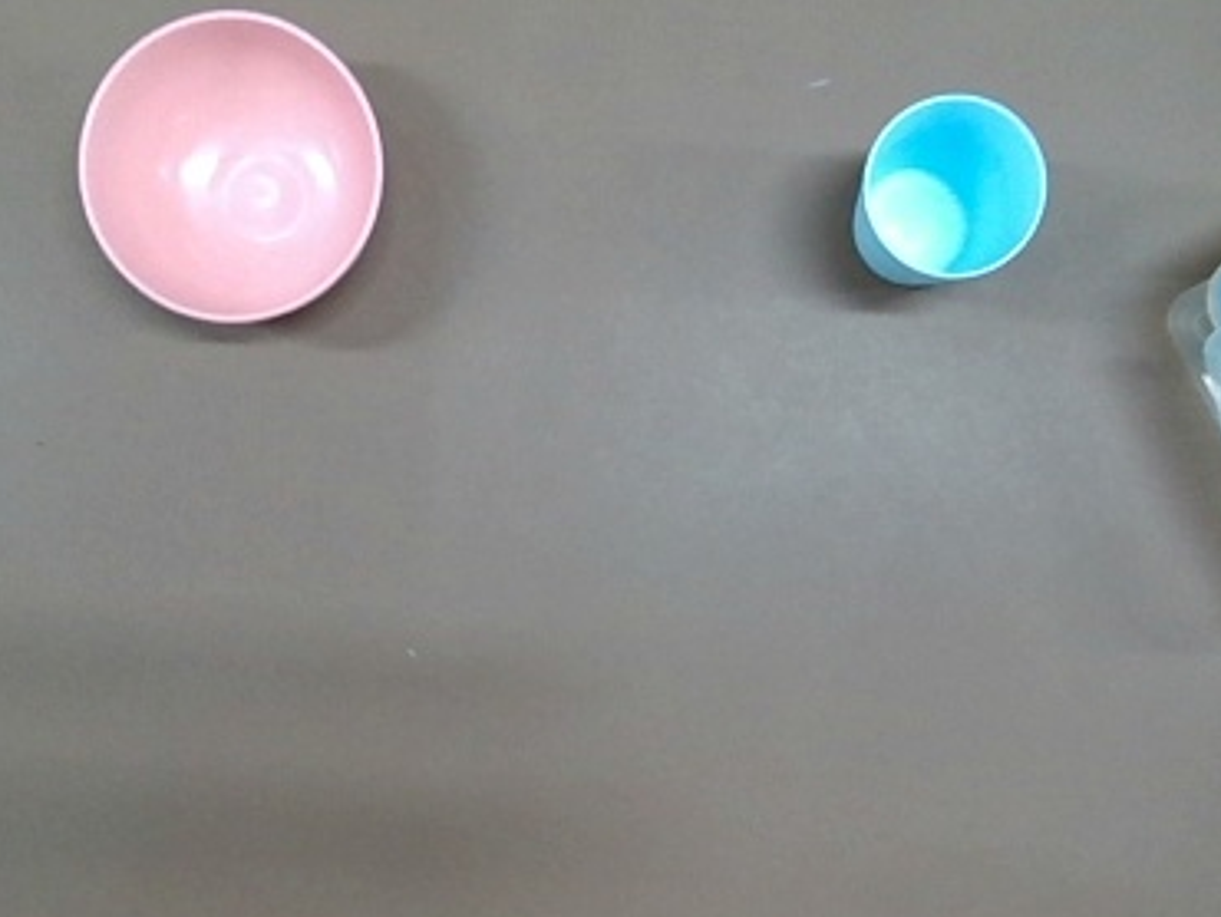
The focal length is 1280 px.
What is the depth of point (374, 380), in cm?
61.3
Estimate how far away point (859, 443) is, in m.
0.61
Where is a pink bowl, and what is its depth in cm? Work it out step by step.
Position in the image: (229, 146)
Edge pixels: (231, 11), (231, 321)
Span in the image = 321 − 11 = 310 px
Actual span ≈ 13.4 cm
Distance = focal length × actual span / span in the image = 1280 × 13.4 / 310 = 55.3 cm
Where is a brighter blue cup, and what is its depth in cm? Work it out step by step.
Position in the image: (955, 173)
Edge pixels: (950, 97), (950, 278)
Span in the image = 278 − 97 = 181 px
Actual span ≈ 8.2 cm
Distance = focal length × actual span / span in the image = 1280 × 8.2 / 181 = 58.0 cm
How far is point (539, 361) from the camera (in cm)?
61.2
